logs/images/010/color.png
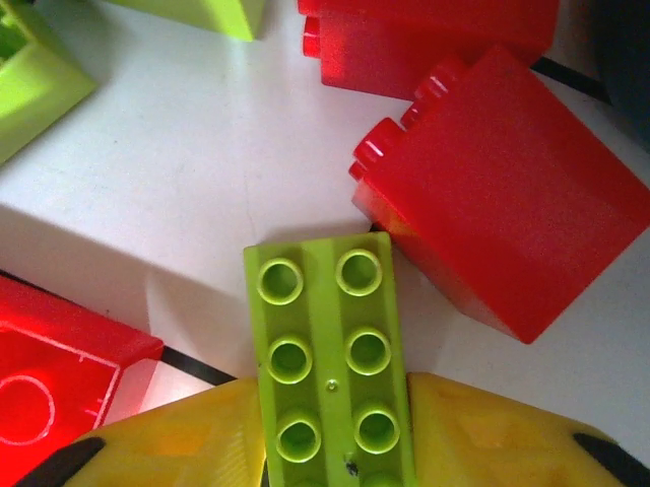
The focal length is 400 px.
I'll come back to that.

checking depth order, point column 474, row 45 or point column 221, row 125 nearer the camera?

Of the two, point column 474, row 45 and point column 221, row 125, the one nearest the camera is point column 474, row 45.

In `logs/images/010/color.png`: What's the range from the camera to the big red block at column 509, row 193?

In camera coordinates, the big red block at column 509, row 193 has a depth of 2.5 inches.

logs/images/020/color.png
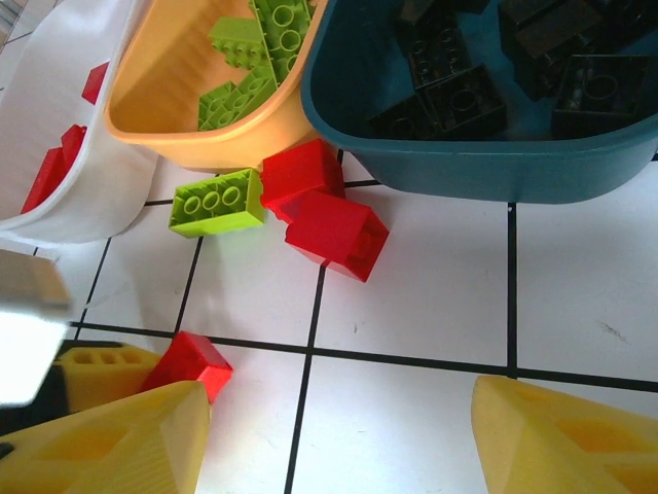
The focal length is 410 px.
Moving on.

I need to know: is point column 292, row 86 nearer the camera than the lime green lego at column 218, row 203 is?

yes

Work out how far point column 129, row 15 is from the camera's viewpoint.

The camera is separated from point column 129, row 15 by 11.9 inches.

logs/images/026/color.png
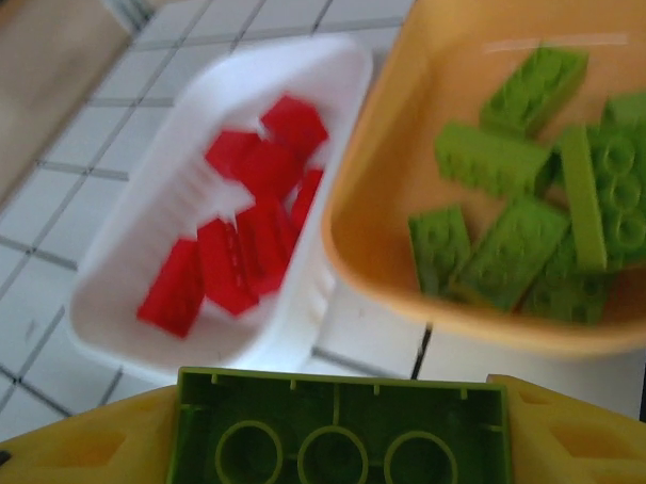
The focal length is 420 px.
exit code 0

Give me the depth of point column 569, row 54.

The z-distance from the camera to point column 569, row 54 is 10.1 inches.

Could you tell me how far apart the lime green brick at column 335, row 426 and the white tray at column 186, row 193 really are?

The white tray at column 186, row 193 lies at a distance from the lime green brick at column 335, row 426 of about 11.5 inches.

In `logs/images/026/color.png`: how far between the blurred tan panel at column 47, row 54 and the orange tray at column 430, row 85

A straight line from the blurred tan panel at column 47, row 54 to the orange tray at column 430, row 85 would be 21.1 inches long.

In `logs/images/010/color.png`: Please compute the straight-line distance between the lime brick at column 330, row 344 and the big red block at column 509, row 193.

The real-world distance between the lime brick at column 330, row 344 and the big red block at column 509, row 193 is approximately 1.7 inches.

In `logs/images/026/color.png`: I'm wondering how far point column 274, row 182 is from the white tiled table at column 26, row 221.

distance from the white tiled table at column 26, row 221 to point column 274, row 182 is roughly 12.9 inches

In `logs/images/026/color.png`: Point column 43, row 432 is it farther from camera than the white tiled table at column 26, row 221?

no

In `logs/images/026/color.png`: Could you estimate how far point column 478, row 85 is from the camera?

Point column 478, row 85 appears at a camera distance of 11.6 inches.

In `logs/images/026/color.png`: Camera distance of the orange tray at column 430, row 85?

The orange tray at column 430, row 85 is at a depth of 11.7 inches.

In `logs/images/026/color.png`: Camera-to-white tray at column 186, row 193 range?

The camera sees the white tray at column 186, row 193 at a depth of 13.1 inches.

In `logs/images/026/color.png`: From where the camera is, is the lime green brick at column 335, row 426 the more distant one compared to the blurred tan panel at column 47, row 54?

no

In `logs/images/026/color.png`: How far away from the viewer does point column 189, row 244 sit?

The distance from the camera to point column 189, row 244 is 11.3 inches.

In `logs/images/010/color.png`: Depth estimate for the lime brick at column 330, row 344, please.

The z-distance from the camera to the lime brick at column 330, row 344 is 3.3 inches.

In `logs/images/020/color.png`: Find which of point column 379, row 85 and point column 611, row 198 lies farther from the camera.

Between point column 379, row 85 and point column 611, row 198, the object deeper in the scene is point column 379, row 85.

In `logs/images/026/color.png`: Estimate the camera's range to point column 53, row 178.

From where the picture was taken, point column 53, row 178 is about 18.8 inches away.

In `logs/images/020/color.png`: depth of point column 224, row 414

The distance between the lens and point column 224, row 414 is 8.9 inches.

